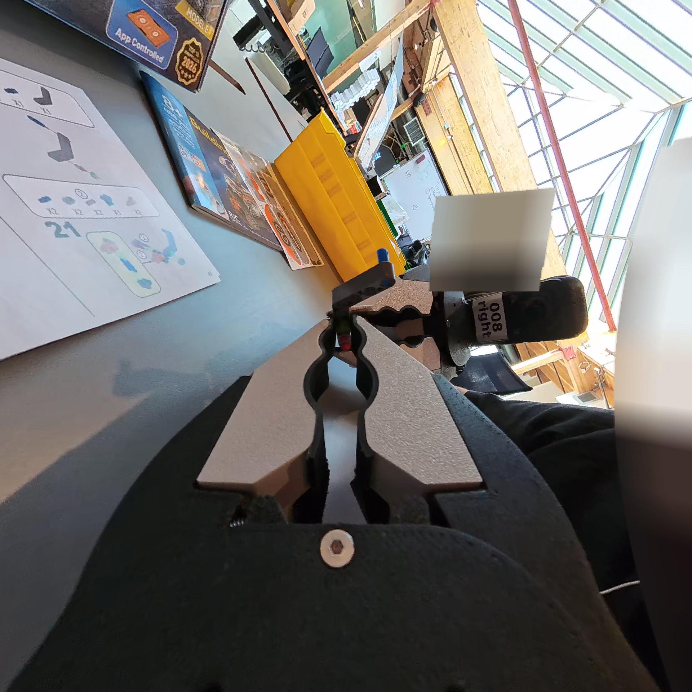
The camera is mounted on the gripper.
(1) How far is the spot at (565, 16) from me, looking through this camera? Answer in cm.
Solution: Roughly 476.8 centimeters
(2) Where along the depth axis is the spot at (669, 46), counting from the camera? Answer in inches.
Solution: Roughly 162.5 inches
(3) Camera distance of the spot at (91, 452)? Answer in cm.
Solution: Roughly 10.2 centimeters
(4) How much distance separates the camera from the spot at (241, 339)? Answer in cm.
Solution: Roughly 20.1 centimeters
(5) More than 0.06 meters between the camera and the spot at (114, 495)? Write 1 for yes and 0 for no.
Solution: 1
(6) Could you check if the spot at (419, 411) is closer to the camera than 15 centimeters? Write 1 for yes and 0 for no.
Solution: 1
